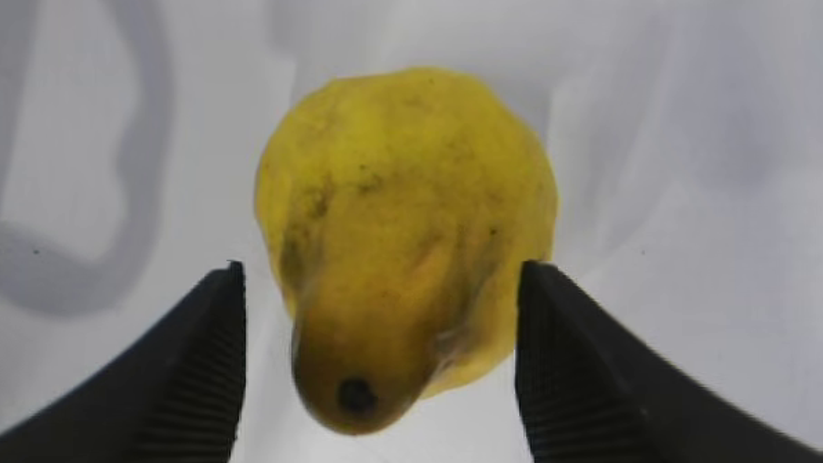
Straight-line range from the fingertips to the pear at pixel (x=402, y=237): 1.5 cm.
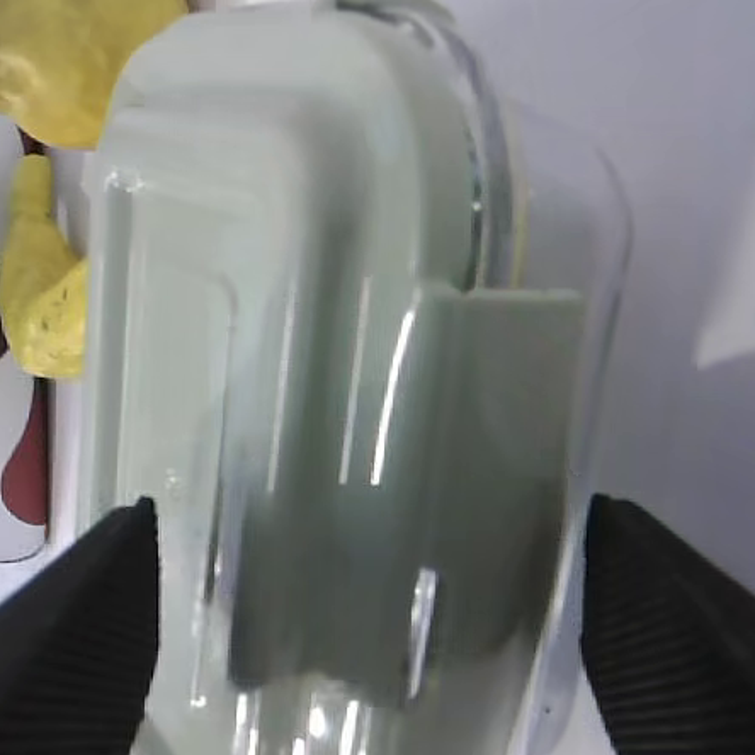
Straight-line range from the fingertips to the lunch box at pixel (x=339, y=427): 2.8 cm.
